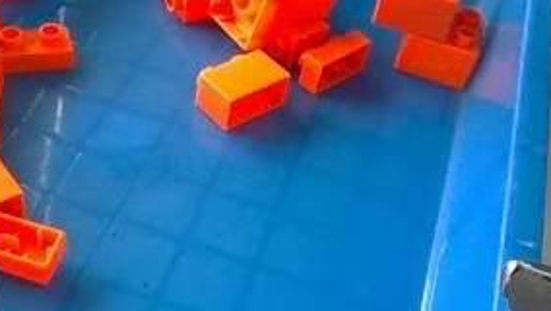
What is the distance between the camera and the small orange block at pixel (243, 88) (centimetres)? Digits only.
27.3
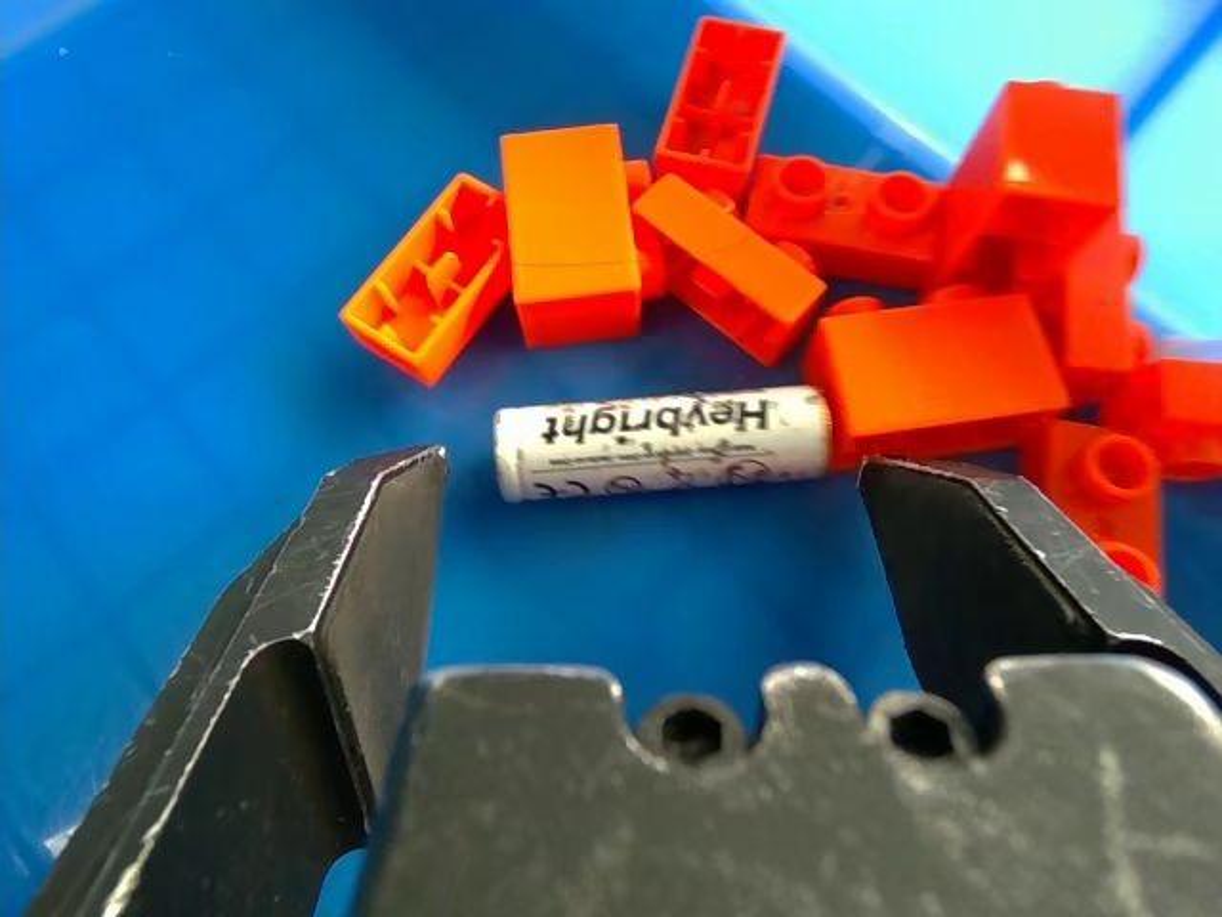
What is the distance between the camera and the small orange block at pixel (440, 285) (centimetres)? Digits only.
12.4
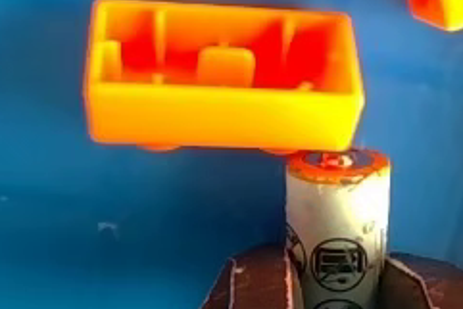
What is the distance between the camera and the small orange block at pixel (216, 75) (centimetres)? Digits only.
8.8
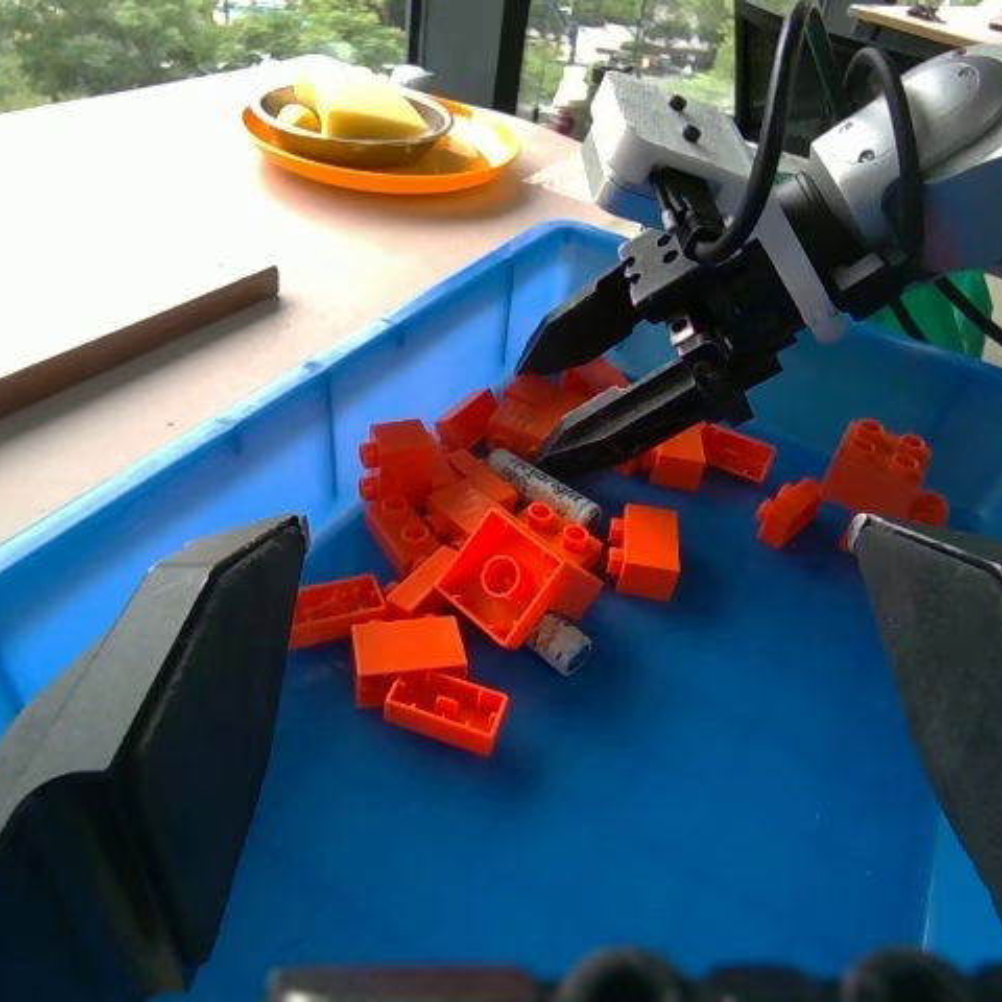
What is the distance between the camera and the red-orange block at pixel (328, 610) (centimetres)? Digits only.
23.6
